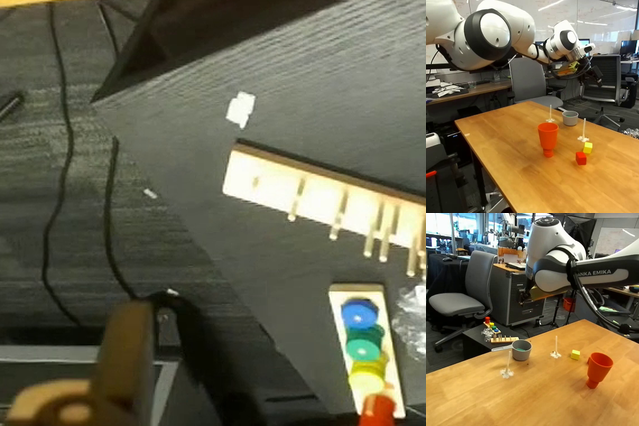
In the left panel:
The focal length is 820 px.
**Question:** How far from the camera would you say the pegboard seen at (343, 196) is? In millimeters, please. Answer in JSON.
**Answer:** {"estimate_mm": 719}

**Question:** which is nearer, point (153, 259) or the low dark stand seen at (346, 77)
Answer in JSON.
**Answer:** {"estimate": "low dark stand seen at (346, 77)"}

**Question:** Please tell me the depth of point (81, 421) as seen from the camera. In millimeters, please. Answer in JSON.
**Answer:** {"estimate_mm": 112}

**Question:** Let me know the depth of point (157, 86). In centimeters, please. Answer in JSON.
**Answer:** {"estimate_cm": 70.5}

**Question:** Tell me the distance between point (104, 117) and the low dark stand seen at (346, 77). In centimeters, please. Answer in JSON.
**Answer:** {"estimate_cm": 22.4}

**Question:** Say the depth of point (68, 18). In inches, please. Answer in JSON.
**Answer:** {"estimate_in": 49.2}

